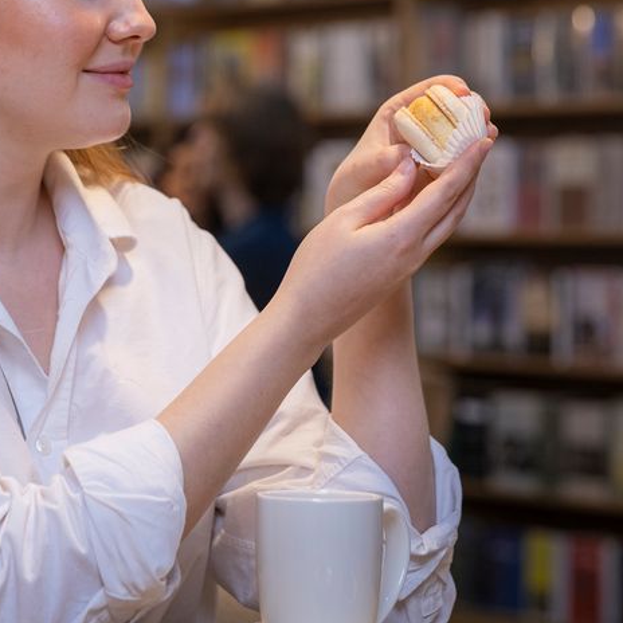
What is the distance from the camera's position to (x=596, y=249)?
4.79 meters

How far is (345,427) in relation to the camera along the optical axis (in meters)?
1.54

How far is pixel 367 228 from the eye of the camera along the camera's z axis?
1.39 m

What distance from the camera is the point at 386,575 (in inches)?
50.4

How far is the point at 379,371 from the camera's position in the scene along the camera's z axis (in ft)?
5.04

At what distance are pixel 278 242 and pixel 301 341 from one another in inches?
103

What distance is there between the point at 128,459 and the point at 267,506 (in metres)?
0.17

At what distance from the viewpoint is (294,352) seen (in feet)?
4.51

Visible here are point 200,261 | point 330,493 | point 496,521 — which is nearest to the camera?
point 330,493

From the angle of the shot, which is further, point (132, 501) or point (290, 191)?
point (290, 191)

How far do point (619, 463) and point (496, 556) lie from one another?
47cm

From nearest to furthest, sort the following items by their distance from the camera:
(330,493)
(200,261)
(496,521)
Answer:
(330,493), (200,261), (496,521)

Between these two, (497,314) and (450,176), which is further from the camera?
(497,314)

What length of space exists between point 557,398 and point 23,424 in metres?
3.35

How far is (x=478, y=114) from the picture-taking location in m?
1.42

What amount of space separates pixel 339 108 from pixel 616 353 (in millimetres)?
1115

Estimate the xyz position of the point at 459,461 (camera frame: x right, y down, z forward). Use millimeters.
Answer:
(405, 408, 4746)

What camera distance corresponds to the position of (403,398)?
1.53 meters

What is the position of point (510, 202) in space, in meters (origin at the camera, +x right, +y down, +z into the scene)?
(0.54, -0.30, 4.67)

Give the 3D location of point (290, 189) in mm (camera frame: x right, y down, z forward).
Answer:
(-50, -294, 4183)

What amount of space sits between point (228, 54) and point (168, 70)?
0.82 feet

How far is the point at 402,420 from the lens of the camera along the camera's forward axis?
1517mm

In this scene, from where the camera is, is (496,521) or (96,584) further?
(496,521)
